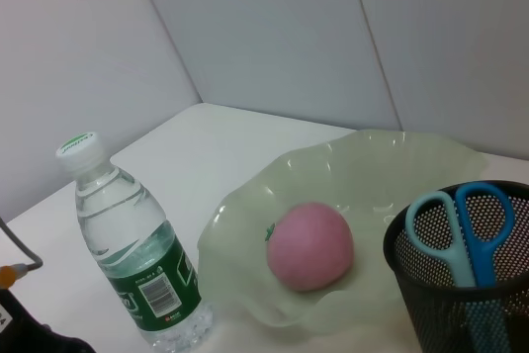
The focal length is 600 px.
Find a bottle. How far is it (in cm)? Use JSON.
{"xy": [134, 251], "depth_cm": 41.8}
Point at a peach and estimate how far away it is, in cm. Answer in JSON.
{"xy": [309, 245], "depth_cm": 42.7}
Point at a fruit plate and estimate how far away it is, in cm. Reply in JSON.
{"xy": [231, 221], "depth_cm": 50.3}
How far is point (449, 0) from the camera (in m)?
0.470
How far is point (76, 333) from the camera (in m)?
0.537
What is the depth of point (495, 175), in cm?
49.3
